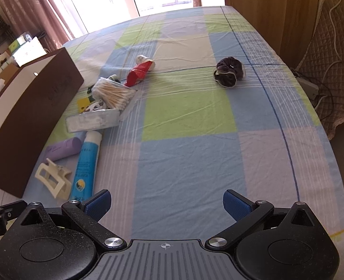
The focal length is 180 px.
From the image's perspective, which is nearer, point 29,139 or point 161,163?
point 161,163

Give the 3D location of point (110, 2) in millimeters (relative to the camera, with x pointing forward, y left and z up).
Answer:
(1368, 622, 1457)

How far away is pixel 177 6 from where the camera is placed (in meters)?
2.459

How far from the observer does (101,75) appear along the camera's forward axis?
1.373ft

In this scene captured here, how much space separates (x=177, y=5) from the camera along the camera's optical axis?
2468 millimetres

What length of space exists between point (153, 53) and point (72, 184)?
363 millimetres

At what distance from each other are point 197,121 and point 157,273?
0.833 ft

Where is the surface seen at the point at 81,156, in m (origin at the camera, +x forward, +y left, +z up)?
(0.259, 0.146, -0.025)

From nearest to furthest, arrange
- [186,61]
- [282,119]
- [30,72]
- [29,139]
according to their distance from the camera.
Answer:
[282,119] → [29,139] → [186,61] → [30,72]

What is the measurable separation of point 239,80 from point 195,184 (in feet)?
0.729

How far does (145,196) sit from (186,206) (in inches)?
2.24

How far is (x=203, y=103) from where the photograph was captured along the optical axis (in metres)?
0.301

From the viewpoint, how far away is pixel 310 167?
7.87 inches

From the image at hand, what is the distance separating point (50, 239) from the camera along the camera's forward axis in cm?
4.7

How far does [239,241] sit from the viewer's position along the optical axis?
0.196ft

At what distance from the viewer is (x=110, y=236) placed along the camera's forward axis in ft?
0.194

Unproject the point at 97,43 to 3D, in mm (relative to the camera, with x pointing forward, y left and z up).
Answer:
(558, 275, 370)

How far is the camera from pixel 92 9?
140.2cm

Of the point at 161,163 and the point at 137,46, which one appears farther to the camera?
the point at 137,46

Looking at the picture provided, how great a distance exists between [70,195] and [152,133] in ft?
0.557

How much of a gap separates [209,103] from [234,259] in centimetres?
27.5

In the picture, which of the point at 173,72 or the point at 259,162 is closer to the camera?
the point at 259,162

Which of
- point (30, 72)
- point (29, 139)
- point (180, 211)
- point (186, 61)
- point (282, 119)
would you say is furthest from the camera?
point (30, 72)
